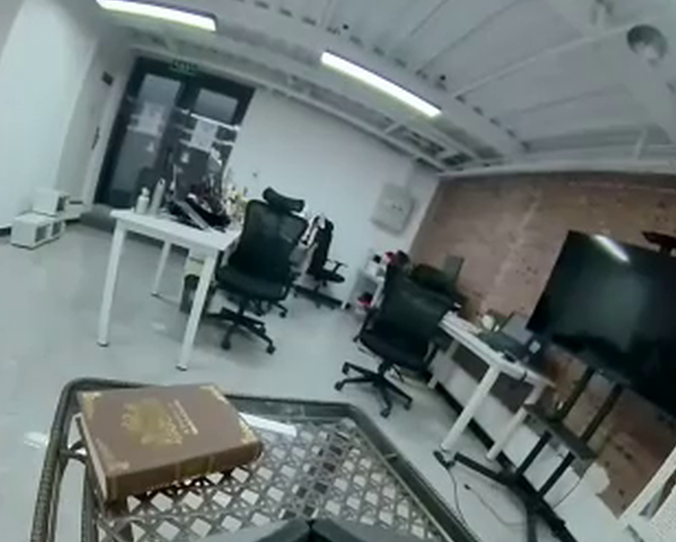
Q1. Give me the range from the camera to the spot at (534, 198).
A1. Approx. 323.3 centimetres.

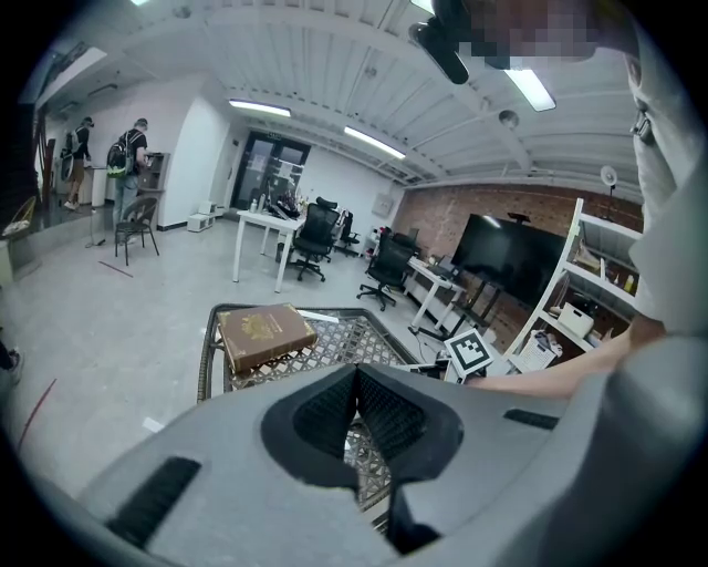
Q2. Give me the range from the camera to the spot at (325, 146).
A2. Approx. 356.0 centimetres.

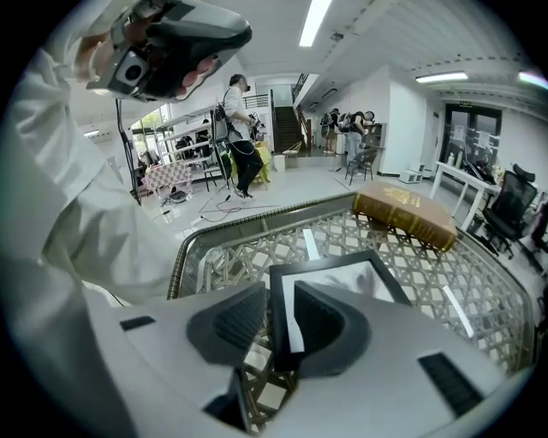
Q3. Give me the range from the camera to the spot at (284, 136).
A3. Approx. 536.3 centimetres.

